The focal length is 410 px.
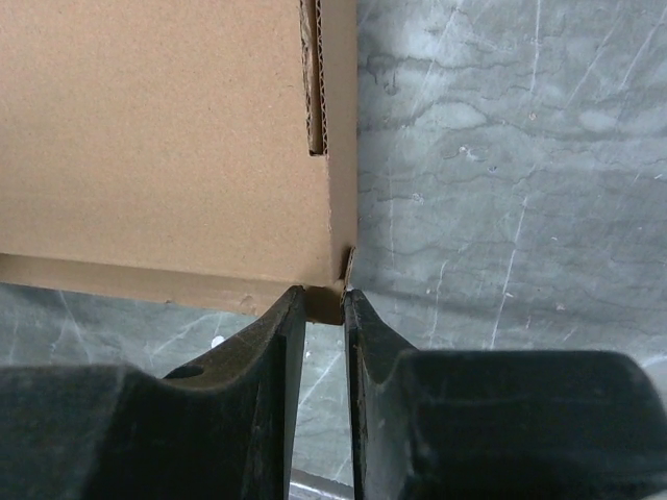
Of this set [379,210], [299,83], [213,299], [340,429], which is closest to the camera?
[299,83]

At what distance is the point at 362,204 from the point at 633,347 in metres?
0.109

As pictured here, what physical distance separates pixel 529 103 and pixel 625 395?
10.9cm

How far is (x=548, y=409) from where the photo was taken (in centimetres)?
3.1

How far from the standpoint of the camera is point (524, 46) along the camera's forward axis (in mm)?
115

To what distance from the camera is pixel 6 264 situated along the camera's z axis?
188 millimetres

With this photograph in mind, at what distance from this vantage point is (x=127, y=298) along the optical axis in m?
0.195

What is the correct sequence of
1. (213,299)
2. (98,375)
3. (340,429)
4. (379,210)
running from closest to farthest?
(98,375), (379,210), (213,299), (340,429)

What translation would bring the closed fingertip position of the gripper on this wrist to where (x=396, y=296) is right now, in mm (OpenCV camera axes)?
(24, 2, 9)

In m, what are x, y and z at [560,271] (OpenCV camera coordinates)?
(0.075, 0.008, 0.139)

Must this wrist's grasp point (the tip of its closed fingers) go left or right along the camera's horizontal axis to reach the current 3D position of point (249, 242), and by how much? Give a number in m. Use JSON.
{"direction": "left", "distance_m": 0.030}

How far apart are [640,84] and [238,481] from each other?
13.8 centimetres

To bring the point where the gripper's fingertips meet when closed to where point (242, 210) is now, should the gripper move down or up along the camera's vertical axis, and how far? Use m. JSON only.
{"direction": "up", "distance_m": 0.029}

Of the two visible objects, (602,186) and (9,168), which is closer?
(602,186)

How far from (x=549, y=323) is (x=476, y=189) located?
0.189ft

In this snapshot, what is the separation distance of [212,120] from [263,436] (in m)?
0.095

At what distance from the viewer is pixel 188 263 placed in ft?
0.523

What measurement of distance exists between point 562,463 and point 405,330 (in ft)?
0.448

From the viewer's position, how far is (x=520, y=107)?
121 mm

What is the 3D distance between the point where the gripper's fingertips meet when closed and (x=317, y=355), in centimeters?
4.5

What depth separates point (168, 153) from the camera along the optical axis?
0.138m

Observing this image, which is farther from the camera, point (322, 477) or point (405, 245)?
point (322, 477)

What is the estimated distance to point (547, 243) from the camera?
0.136m

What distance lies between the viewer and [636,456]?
2.9 centimetres

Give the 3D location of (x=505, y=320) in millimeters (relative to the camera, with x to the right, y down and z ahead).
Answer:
(61, 27, 151)

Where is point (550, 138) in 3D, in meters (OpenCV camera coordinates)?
(0.063, -0.033, 0.123)

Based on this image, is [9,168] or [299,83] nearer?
[299,83]
